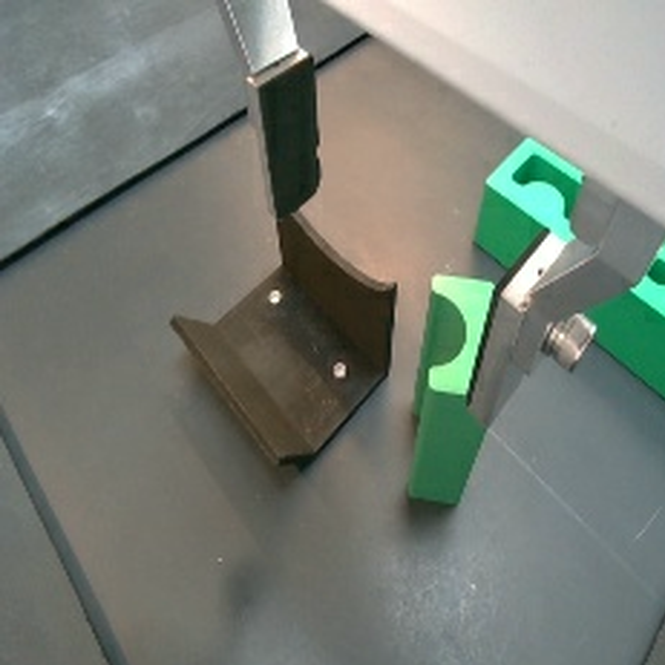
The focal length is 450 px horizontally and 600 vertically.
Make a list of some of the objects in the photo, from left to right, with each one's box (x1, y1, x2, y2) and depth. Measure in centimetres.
1. black metal bracket: [173, 216, 397, 463], 34.7 cm
2. green plastic block: [409, 276, 492, 504], 25.1 cm

